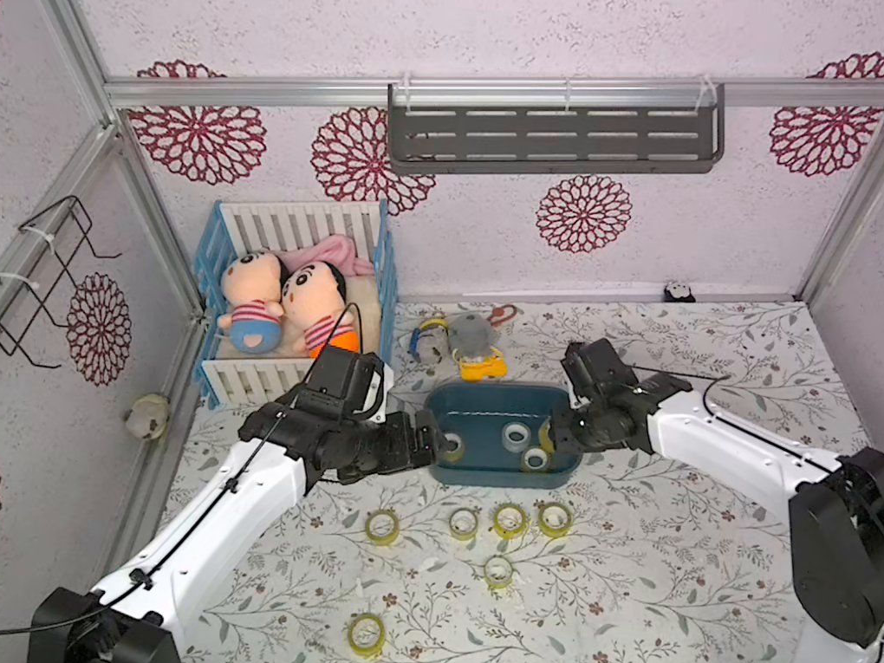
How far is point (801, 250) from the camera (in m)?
1.201
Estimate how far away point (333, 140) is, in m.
1.032
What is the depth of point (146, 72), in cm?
94.0
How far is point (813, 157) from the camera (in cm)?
106.9
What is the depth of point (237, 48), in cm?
91.3
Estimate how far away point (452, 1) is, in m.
0.868
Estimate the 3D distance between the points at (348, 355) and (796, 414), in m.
0.795
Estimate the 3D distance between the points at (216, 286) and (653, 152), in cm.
74.0
